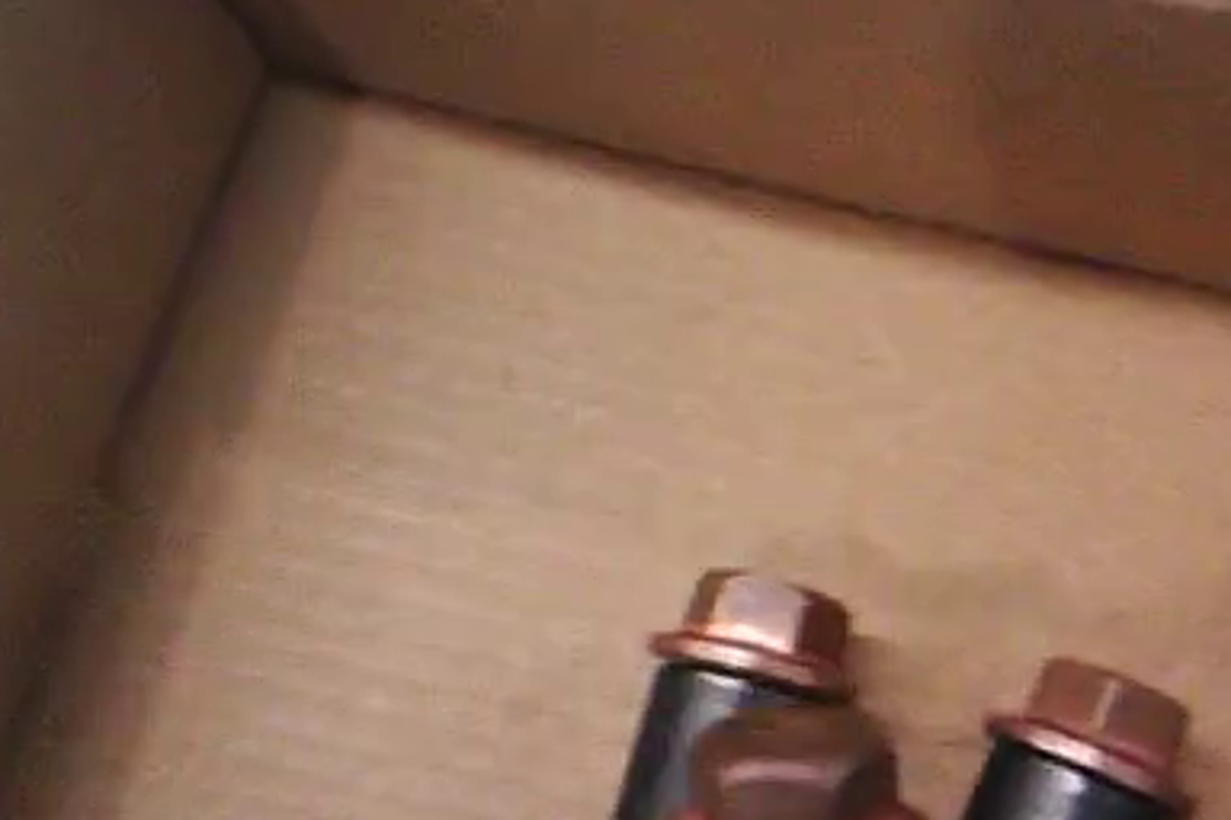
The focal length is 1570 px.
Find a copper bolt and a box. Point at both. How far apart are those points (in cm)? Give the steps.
Copper bolt: pixel (758, 626), depth ≈ 14.3 cm
Box: pixel (344, 245), depth ≈ 16.6 cm
Gap in the image plane ≈ 5.8 cm
Depth gap = 16.6 − 14.3 = 2.3 cm
Total distance = √(gap in the image plane² + depth gap²) = √(5.8² + 2.3²) = 6.2 cm
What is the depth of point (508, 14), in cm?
14.6
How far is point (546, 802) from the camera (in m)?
0.154
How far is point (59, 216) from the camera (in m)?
0.140
